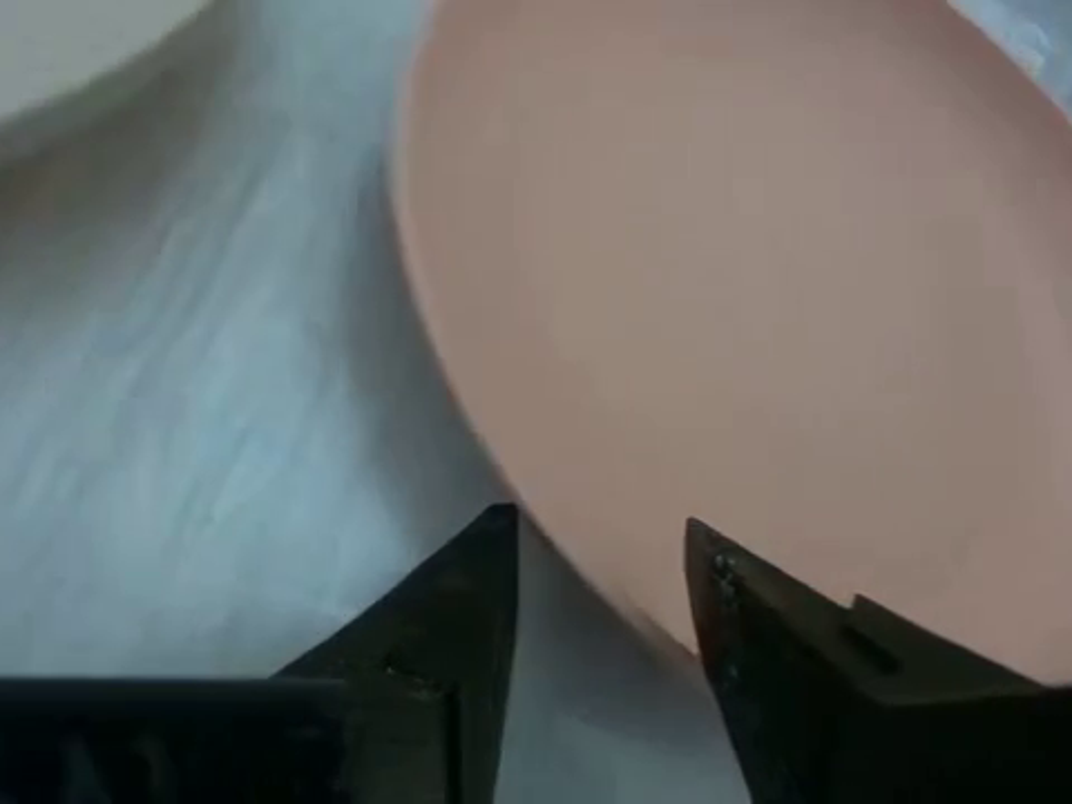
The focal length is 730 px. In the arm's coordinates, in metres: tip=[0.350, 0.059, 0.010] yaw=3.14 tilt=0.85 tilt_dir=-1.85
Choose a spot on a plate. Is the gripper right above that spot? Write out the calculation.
Plate: at (809, 322)
Where the gripper would land: (567, 544)
Error right in the image ≈ 0.064 m
Error up in the image ≈ 0.059 m
Image right, in the arm's axes = (cos(yaw), sin(yaw)) = (cos(3.14), sin(3.14)) = (-1.000, 0.002)
Image up, in the arm's axes = (-sin(yaw), cos(yaw)) = (-0.002, -1.000)
Move = error right × image right + error up × image up = 0.064 × (-1.000, 0.002) + 0.059 × (-0.002, -1.000) = (-0.064, -0.059) m
New position = tip + move = (0.350, 0.059) + (-0.064, -0.059) = (0.286, 0.000) m
Distance to move = √((-0.064)² + (-0.059)²) = 0.087 m
Lined up (within 0.02 m)? 0.087 ≥ 0.02, so no
